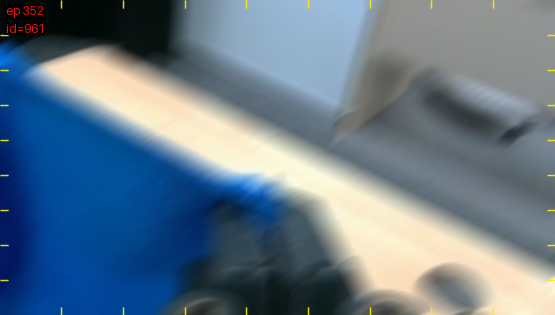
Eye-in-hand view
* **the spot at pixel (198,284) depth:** 0.09 m
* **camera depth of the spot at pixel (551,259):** 1.40 m
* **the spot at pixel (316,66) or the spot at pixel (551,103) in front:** the spot at pixel (551,103)
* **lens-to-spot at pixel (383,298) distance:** 0.07 m
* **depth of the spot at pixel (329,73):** 1.68 m
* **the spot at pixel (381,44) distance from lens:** 1.57 m
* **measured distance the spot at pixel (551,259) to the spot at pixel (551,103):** 0.42 m
